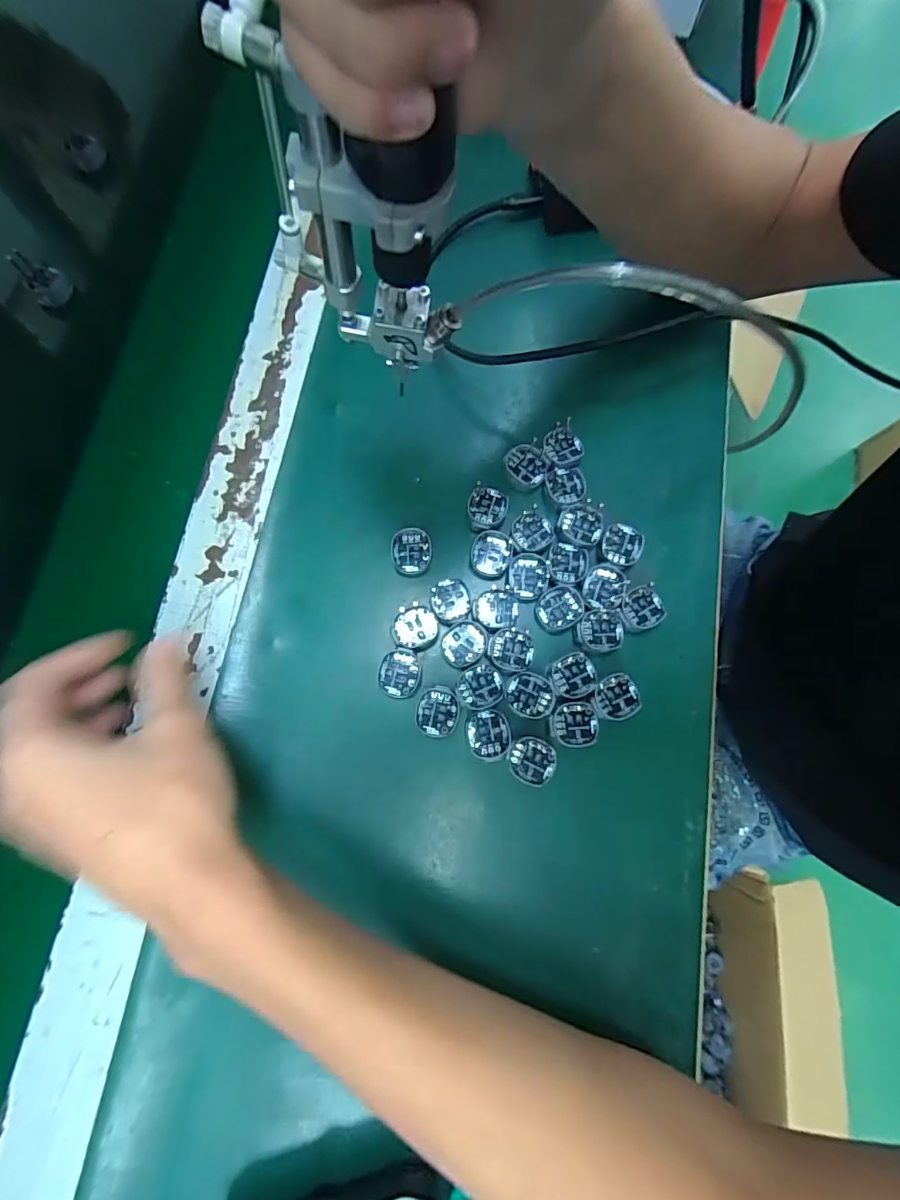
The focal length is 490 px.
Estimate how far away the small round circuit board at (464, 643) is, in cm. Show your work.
Endpoints: (462, 621), (462, 670)
Physical size ≈ 2.9 cm
Size in the image = 670 - 621 = 49 px
Distance = focal length · physical size / size in the image = 490 · 2.9 / 49 = 29.0 cm
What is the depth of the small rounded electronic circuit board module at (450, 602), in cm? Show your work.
Endpoints: (447, 578), (448, 626)
Physical size ≈ 3.0 cm
Size in the image = √((448 - 447)² + (626 - 578)²) = 48 px
Distance = focal length · physical size / size in the image = 490 · 3.0 / 48 = 30.6 cm
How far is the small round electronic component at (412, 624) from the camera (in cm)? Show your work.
Endpoints: (416, 601), (416, 652)
Physical size ≈ 3.0 cm
Size in the image = 652 - 601 = 51 px
Distance = focal length · physical size / size in the image = 490 · 3.0 / 51 = 28.8 cm
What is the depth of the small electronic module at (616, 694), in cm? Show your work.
Endpoints: (592, 700), (641, 700)
Physical size ≈ 2.9 cm
Size in the image = 641 - 592 = 49 px
Distance = focal length · physical size / size in the image = 490 · 2.9 / 49 = 29.0 cm
